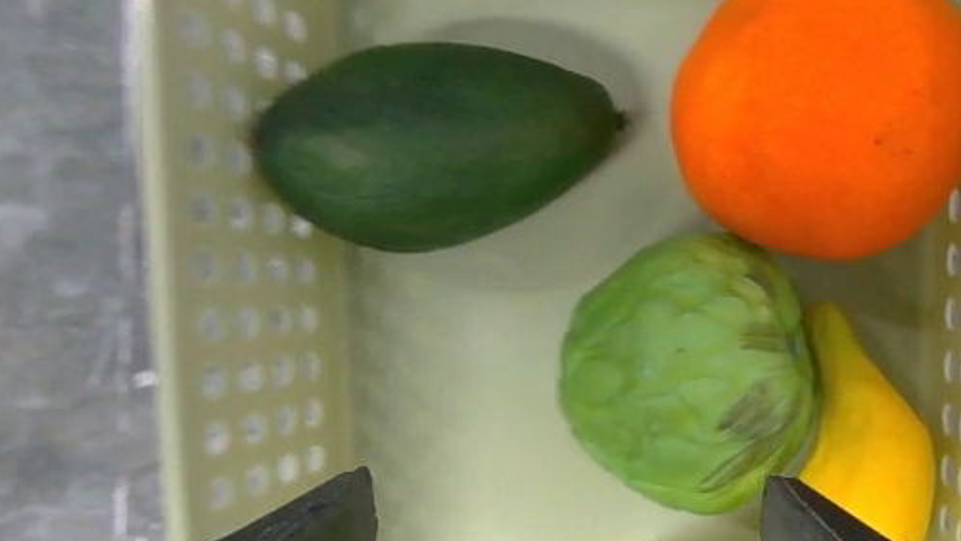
Q: Find the basket and give the pixel.
A: (231, 315)
Q: Where in the image do you see a light green round fruit, and how far from the camera (in m)?
A: (687, 369), 0.194 metres
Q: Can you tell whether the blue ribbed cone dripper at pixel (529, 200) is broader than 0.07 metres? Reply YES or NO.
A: I can't see the blue ribbed cone dripper here.
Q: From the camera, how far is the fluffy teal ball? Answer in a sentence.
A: I can't tell, because I don't see any fluffy teal ball.
Q: Where in the image can you see an orange ball?
A: (831, 102)
